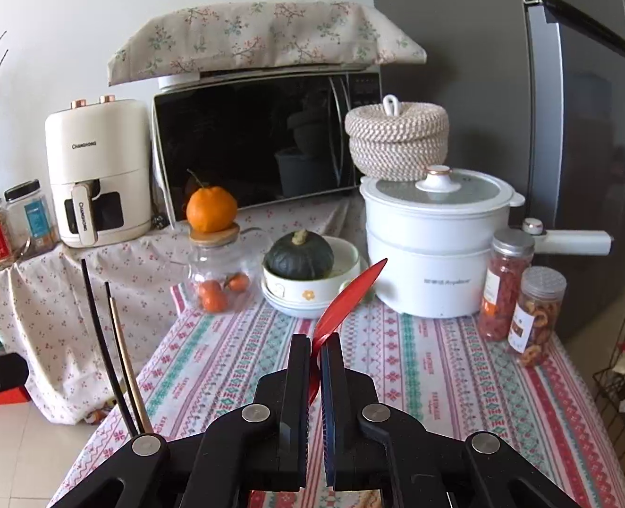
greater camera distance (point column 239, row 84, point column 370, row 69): point column 370, row 69
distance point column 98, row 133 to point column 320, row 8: 49.2 centimetres
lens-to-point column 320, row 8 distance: 54.7 centimetres
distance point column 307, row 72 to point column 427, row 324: 50.1 centimetres
